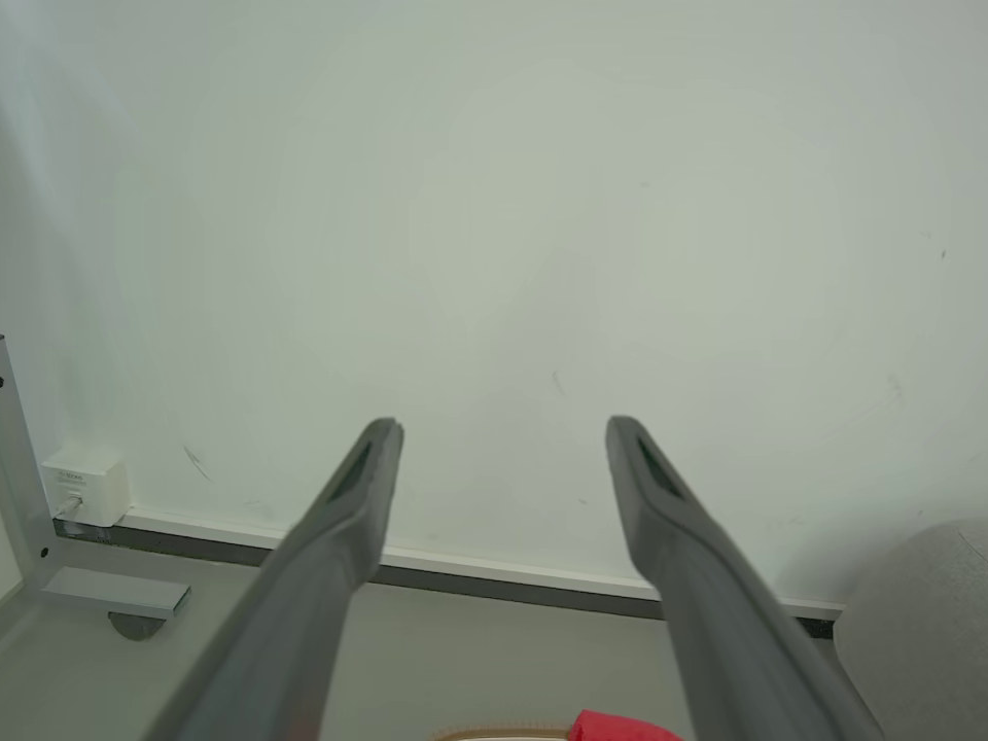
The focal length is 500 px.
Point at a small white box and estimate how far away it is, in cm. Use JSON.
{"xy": [84, 474], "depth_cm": 65.4}
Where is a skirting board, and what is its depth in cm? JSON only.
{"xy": [153, 521], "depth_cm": 72.2}
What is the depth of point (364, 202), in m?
0.552
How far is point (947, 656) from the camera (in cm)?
48.9
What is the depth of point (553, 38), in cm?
48.4
